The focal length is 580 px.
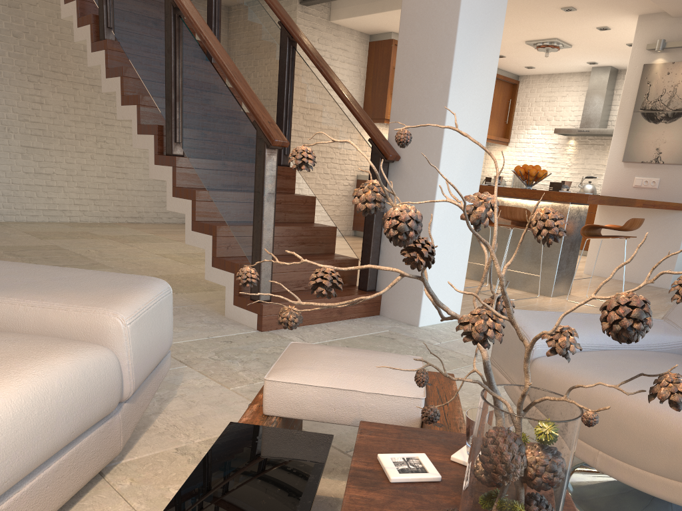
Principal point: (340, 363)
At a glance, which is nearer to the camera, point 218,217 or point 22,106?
point 218,217

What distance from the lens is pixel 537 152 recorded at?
33.2 ft

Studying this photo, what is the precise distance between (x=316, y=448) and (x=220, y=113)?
108 inches

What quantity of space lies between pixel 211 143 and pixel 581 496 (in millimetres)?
2877

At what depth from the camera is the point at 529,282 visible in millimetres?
5426

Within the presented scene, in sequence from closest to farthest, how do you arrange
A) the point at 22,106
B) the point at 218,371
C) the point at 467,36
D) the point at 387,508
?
the point at 387,508 → the point at 218,371 → the point at 467,36 → the point at 22,106

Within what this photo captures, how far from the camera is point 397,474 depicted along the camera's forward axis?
1.04 m

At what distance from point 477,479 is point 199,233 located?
330cm

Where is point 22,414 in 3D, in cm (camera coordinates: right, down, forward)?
(-66, 10, 120)

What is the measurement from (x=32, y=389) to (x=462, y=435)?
0.93m

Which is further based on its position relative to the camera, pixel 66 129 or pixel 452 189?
pixel 66 129

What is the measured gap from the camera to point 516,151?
10417 millimetres

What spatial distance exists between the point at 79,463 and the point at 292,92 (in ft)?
11.6

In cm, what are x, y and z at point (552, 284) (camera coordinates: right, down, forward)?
(192, -72, 526)

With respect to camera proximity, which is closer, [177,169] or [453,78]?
[453,78]

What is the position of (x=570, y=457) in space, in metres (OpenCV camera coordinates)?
(0.26, 0.11, 0.66)

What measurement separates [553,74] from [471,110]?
7566 mm

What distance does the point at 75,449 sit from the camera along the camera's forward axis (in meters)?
1.47

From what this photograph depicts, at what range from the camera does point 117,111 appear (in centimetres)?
423

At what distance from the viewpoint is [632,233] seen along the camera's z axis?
21.9 feet

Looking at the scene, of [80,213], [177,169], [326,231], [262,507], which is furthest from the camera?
[80,213]

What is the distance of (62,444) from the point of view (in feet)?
4.56

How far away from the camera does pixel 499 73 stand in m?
9.77
